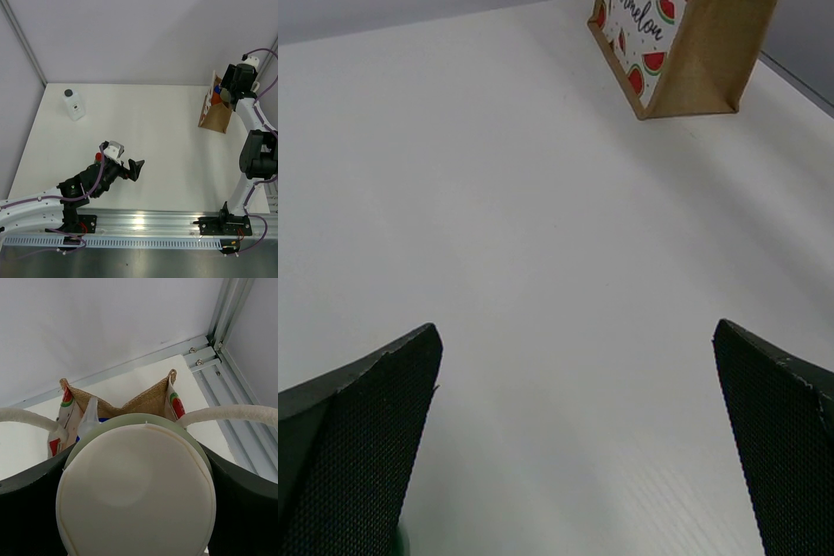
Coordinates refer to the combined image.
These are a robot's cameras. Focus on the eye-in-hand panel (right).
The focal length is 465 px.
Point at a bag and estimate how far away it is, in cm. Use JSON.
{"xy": [685, 52], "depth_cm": 48.9}
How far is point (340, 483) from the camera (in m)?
0.088
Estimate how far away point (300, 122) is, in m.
0.456
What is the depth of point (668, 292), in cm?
40.9
